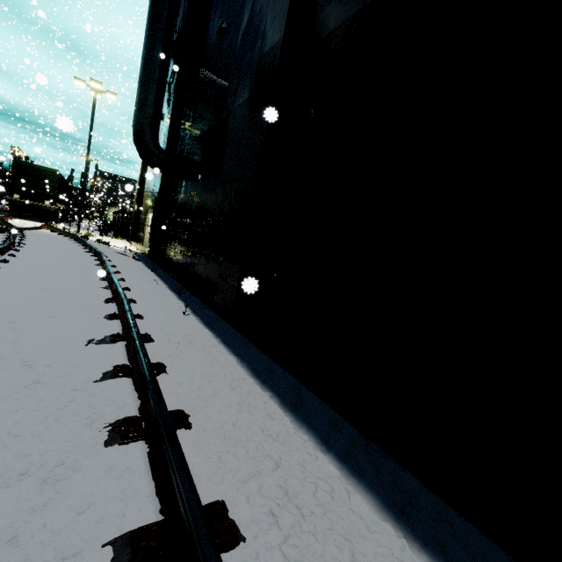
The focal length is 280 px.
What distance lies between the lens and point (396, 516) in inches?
70.5

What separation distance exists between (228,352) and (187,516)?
264cm

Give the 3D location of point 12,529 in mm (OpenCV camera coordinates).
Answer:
(-1161, 1073, 1216)

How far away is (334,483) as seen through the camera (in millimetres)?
1922

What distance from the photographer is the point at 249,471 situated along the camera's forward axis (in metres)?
1.75

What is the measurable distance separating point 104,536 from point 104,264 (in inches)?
301

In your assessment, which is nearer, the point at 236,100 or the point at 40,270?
the point at 40,270

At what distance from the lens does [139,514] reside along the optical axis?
53.3 inches

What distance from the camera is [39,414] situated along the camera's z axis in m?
1.90

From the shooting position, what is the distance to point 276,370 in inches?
142

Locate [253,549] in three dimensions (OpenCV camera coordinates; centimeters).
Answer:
(-13, 124, 130)

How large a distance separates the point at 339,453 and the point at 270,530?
3.38 ft

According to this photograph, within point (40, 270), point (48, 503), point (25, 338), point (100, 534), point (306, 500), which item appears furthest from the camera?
point (40, 270)

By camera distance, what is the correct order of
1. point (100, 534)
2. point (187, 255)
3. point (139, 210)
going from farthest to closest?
point (139, 210)
point (187, 255)
point (100, 534)

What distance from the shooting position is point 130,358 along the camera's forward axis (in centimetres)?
284

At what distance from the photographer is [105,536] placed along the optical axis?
1243 mm

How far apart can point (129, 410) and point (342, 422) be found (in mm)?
1876

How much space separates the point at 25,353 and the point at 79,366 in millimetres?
566

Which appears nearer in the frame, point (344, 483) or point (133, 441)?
point (133, 441)

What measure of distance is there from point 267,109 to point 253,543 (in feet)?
10.2

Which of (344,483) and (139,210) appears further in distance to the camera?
(139,210)

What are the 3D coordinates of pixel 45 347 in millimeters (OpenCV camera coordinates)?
(-2371, 667, 2826)

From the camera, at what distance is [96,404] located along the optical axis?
6.88 ft
